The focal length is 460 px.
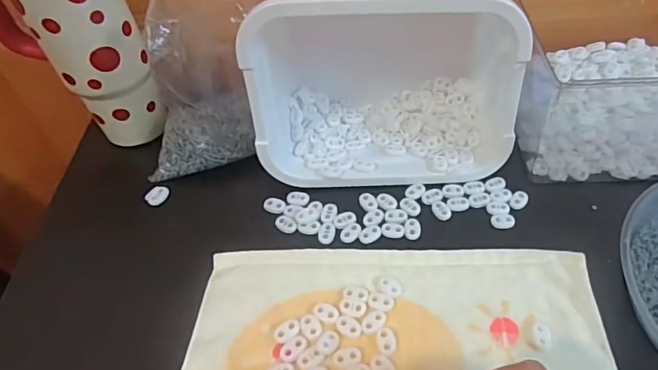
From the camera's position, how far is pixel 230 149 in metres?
0.511

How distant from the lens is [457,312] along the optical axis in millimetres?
387

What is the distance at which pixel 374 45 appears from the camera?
539 millimetres

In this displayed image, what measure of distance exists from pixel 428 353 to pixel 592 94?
13.43 inches

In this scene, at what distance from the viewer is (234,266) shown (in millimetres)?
442

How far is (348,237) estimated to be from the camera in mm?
447

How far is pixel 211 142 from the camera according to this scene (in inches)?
20.05

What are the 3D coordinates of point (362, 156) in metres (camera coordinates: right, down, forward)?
(0.038, -0.031, 0.498)

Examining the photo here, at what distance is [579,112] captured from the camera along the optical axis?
483 millimetres

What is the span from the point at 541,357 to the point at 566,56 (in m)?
0.357

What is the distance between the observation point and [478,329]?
37.5 cm

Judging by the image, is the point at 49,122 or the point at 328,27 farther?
the point at 49,122

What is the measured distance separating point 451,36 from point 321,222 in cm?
25.6

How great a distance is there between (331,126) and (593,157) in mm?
288

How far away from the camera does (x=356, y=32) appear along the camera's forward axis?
532 millimetres

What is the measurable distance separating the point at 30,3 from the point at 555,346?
526mm

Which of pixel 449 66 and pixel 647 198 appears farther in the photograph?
pixel 449 66

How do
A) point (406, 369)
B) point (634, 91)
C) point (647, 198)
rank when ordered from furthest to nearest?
1. point (634, 91)
2. point (647, 198)
3. point (406, 369)

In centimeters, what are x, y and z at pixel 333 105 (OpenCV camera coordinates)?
(0.7, -9.5, 55.6)

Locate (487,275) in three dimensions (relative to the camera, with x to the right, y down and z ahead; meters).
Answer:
(0.142, 0.081, 0.404)

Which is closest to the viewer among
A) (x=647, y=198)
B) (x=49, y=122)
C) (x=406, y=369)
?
(x=406, y=369)

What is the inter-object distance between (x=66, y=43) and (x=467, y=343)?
43.9 cm

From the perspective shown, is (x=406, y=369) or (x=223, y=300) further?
(x=223, y=300)
